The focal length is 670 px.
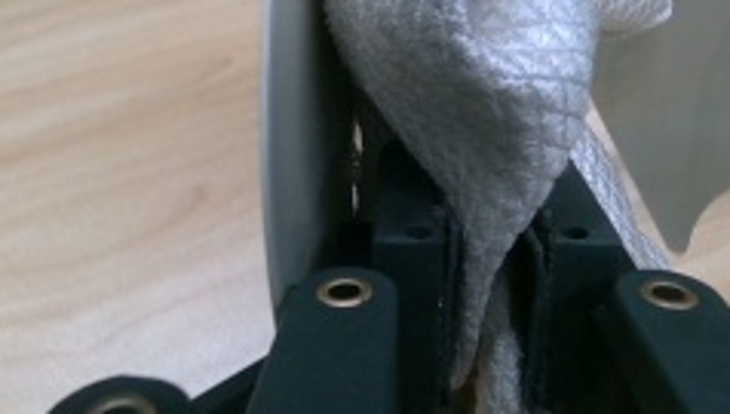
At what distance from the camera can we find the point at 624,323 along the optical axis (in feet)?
0.22

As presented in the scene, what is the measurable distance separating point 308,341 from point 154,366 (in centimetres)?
16.7

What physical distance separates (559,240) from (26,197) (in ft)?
0.75

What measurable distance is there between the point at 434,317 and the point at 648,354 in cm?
2.5

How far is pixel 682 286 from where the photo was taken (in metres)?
0.07

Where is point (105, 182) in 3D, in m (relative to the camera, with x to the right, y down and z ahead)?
(-0.096, -0.010, 0.254)

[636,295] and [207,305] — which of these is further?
[207,305]

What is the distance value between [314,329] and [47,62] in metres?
0.27

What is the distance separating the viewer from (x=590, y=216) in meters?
0.08

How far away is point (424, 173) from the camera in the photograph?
9.1 cm

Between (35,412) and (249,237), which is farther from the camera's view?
(249,237)

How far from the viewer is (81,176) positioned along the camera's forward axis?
0.840 ft

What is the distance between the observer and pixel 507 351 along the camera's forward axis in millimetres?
84

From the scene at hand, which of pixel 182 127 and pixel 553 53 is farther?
pixel 182 127

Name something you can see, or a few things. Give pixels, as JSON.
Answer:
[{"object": "cloth", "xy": [473, 13]}]

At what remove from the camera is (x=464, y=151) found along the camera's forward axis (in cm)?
8.1

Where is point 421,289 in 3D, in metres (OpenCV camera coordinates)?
(0.007, 0.010, 0.078)

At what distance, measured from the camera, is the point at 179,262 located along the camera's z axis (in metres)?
0.23
